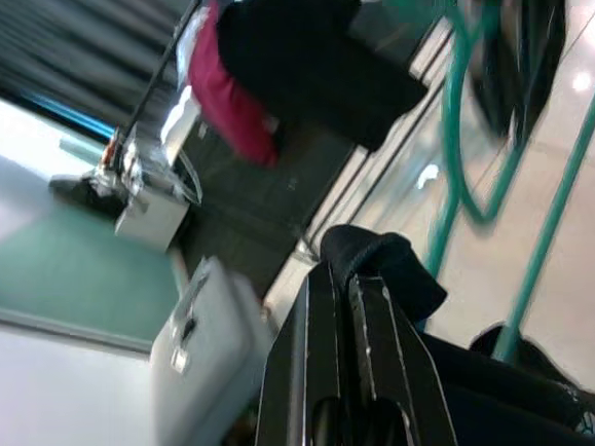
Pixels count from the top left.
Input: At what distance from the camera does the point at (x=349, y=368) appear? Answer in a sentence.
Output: By my estimate, the point at (x=349, y=368) is 0.074 meters from the camera.
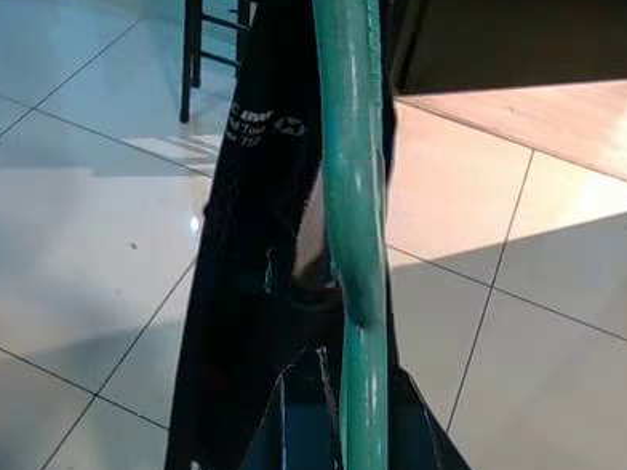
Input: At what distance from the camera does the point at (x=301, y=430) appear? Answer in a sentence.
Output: By my estimate, the point at (x=301, y=430) is 0.077 meters from the camera.
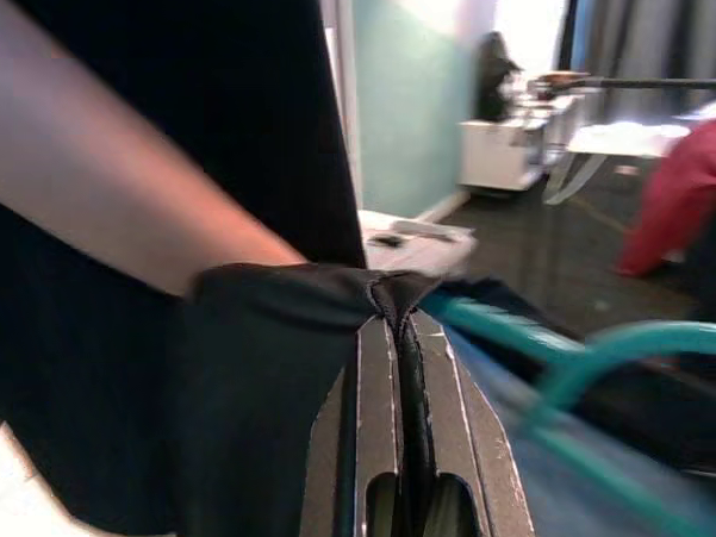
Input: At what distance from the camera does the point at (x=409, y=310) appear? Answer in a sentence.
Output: By my estimate, the point at (x=409, y=310) is 0.102 meters from the camera.
